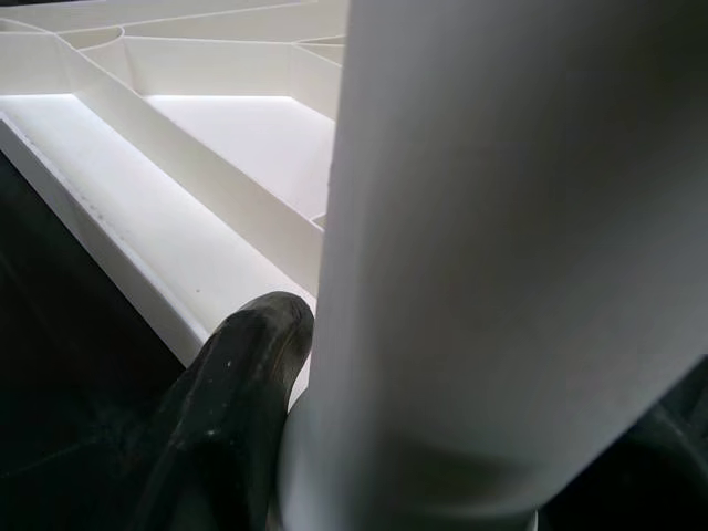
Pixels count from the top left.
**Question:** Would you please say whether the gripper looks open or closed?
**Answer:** Partly open, around an object

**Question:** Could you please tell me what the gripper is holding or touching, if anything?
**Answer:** It appears to be holding a large, smooth, pale grey or white object.

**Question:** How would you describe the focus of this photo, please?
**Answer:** Blurry up close, clearer further back

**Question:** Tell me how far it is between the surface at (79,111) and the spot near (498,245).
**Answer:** 10.3 inches

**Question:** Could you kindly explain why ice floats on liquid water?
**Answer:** Ice floats because it is less dense than liquid water.

